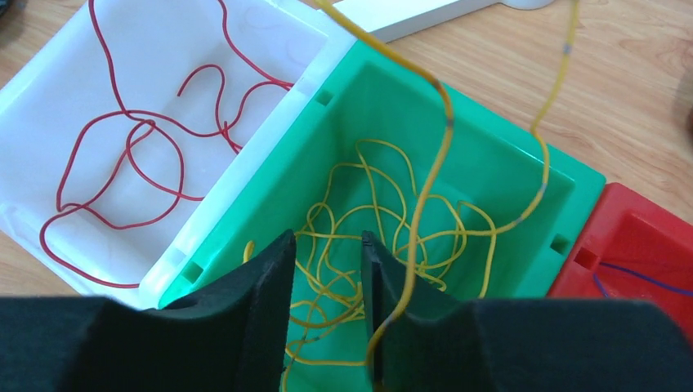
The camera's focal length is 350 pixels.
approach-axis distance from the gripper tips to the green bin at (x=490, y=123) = 3.6 cm
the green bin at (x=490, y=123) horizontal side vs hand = Right
